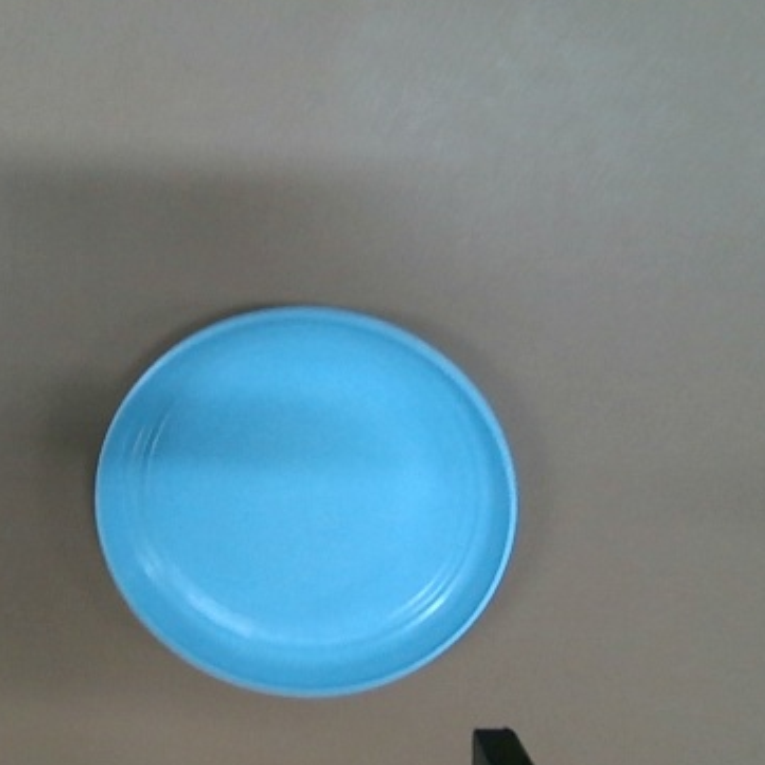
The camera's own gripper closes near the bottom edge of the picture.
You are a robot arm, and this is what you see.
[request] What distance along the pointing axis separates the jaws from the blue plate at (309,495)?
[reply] I'd say 0.237 m.
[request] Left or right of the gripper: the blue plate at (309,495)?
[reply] Confirmed: right.
